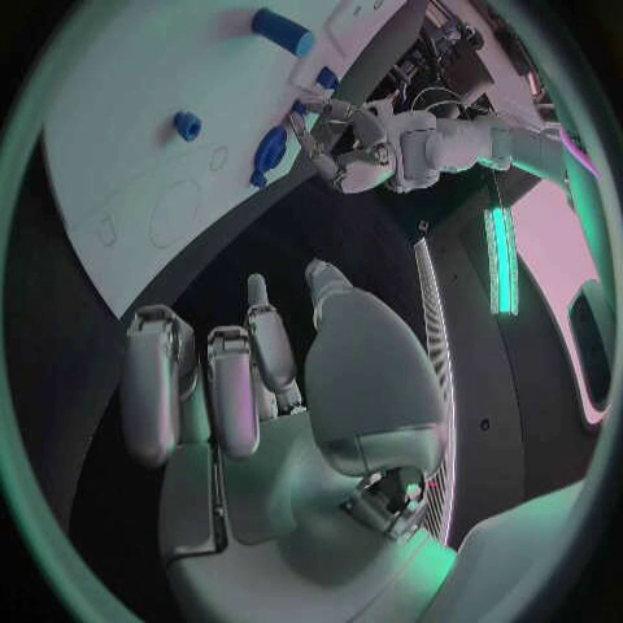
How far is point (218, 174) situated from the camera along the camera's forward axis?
6.11 inches

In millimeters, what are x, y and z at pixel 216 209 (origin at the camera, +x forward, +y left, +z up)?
(198, 121, 107)

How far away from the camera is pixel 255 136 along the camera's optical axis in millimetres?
163

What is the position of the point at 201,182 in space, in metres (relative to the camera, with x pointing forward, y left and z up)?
(0.139, 0.107, 0.104)

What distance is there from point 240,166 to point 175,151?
112 millimetres

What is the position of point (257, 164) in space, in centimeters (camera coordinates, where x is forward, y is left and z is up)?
(20.2, 6.9, 16.1)

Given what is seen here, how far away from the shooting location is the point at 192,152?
103mm

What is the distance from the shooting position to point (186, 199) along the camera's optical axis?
13.3 centimetres

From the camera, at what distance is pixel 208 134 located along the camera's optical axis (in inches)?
4.08

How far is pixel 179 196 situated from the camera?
12.2cm

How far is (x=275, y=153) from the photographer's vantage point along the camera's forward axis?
0.206 meters

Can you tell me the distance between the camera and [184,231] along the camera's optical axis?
0.532 ft

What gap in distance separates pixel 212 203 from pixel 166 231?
0.068m

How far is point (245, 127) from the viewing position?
0.138 metres
